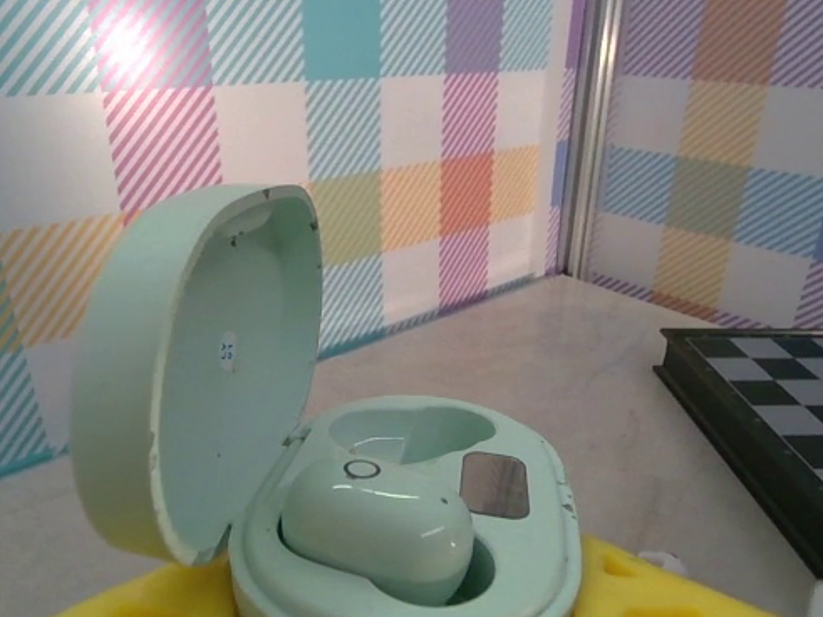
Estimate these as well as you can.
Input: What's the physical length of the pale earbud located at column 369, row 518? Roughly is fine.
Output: About 0.02 m.
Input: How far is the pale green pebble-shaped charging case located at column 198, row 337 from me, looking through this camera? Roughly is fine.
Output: About 0.08 m.
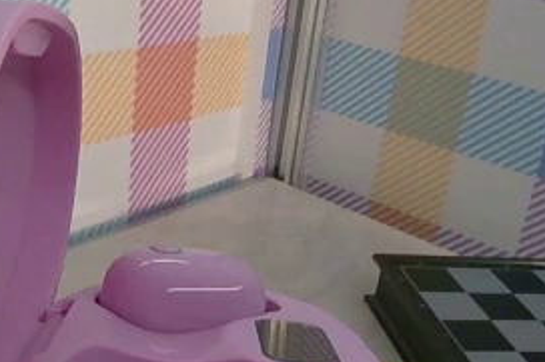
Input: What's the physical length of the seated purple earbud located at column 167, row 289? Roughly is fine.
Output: About 0.02 m.
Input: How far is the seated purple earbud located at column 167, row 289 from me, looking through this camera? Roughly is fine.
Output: About 0.08 m.
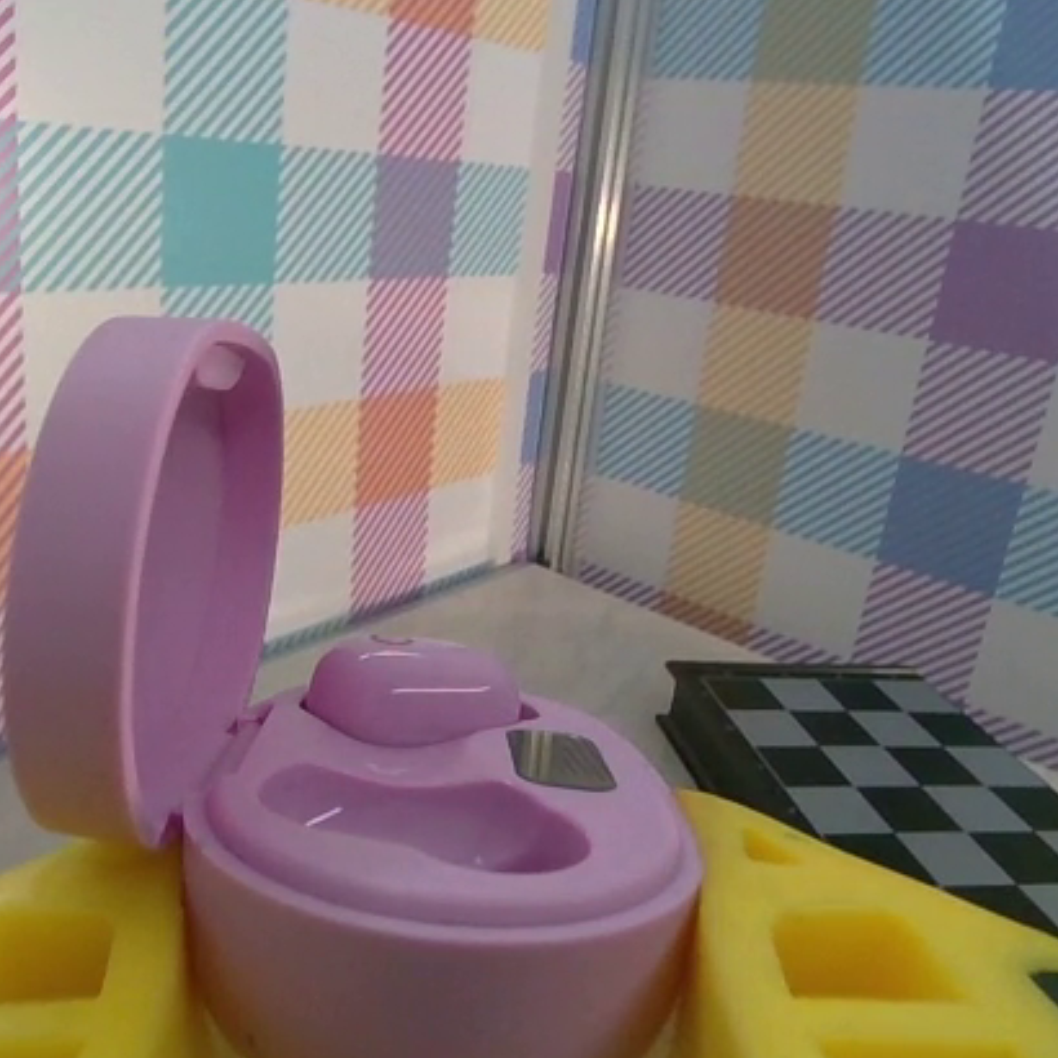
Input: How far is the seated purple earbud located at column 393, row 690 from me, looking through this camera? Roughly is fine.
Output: About 0.09 m.
